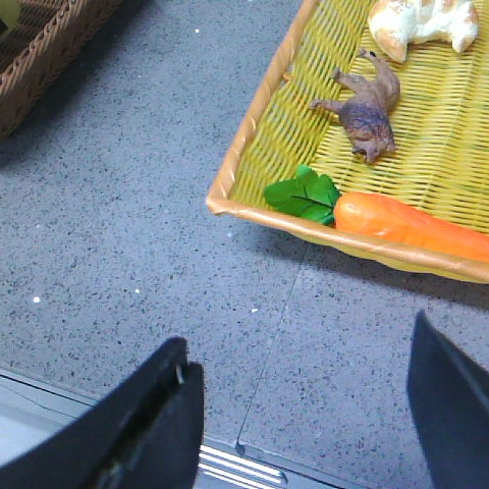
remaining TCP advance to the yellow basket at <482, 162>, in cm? 30 cm or so.
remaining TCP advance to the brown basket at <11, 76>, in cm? 31 cm or so.
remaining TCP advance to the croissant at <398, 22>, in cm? 39 cm or so.
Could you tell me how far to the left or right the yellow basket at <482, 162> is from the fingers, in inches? 6 in right, approximately.
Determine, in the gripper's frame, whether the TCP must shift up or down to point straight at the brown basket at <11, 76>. Go up.
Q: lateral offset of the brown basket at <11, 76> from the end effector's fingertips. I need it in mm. About 225 mm left, I think.
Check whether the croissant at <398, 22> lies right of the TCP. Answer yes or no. yes
